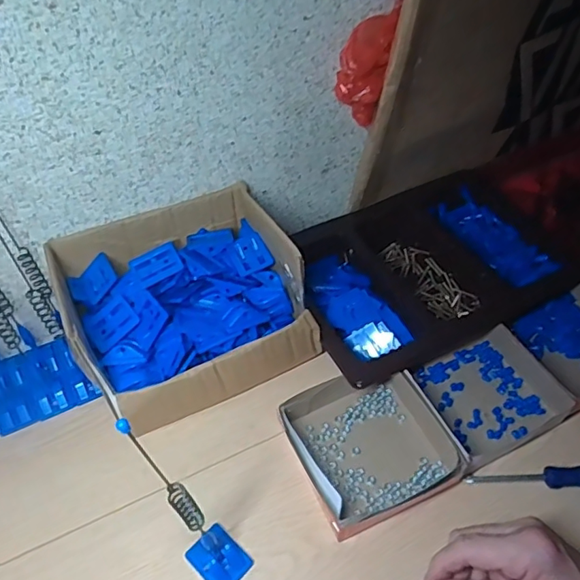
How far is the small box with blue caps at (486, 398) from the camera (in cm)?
50.2
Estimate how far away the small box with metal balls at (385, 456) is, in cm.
47.1
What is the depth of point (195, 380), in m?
0.45
